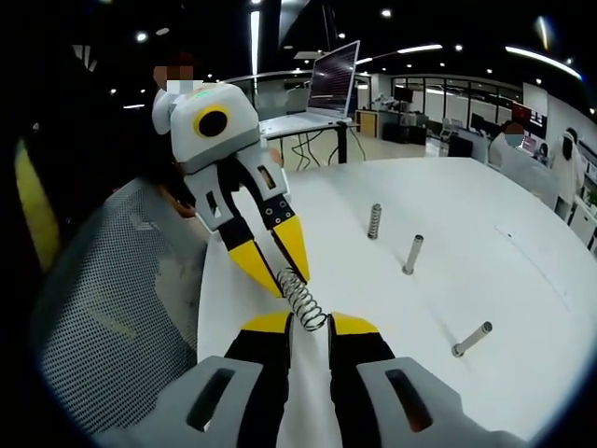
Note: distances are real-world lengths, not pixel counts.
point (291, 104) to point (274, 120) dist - 537.5 centimetres
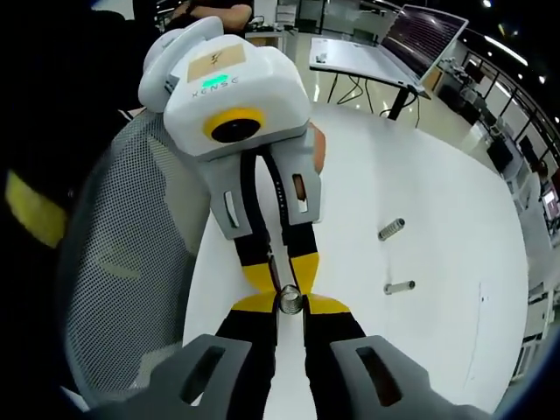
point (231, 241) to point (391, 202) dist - 27.2 centimetres
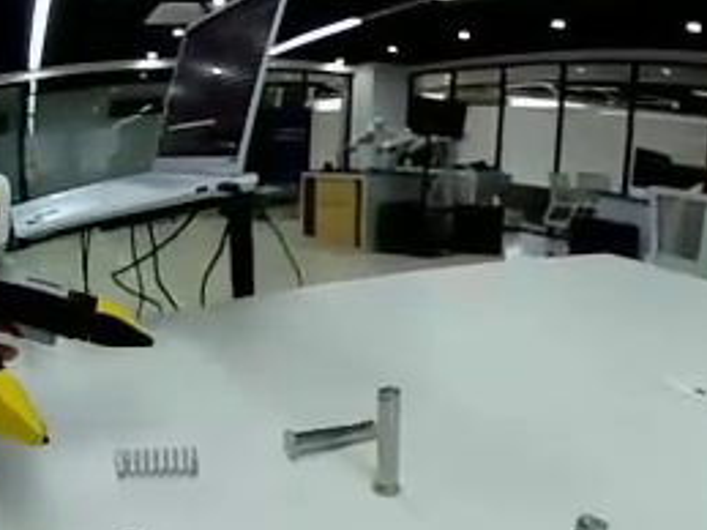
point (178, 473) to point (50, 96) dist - 645.0 centimetres
